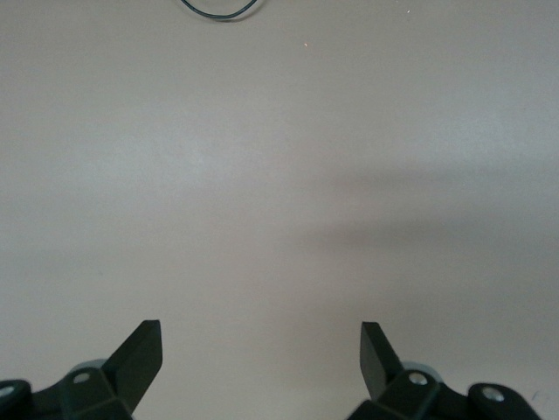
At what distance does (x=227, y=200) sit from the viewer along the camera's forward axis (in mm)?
564

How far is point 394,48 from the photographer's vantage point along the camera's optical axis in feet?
1.73

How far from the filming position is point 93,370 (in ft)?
0.33

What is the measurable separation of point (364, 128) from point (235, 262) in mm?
306

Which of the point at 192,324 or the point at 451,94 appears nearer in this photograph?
the point at 451,94

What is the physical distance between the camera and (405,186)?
54.8 centimetres

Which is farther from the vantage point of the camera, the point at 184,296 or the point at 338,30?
the point at 184,296

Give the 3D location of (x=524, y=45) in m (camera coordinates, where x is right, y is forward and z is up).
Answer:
(0.370, 0.515, 0.258)

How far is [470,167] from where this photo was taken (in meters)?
0.54

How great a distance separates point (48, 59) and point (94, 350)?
1.682 ft

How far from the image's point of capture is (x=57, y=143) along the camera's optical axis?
56.5 centimetres

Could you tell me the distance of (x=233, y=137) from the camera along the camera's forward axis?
0.55 m

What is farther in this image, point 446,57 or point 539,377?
point 539,377

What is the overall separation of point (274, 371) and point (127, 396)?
53.2cm

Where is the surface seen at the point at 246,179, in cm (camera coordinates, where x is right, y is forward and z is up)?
(-5.8, 55.8, 5.7)

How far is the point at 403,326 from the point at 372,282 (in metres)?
0.10

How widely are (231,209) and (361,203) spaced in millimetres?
215

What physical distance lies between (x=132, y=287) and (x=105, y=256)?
0.07 metres

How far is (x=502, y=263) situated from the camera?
0.56m

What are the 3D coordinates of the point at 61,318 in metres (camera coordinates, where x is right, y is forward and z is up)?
(-0.394, 0.601, -0.184)

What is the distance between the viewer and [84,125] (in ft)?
1.83
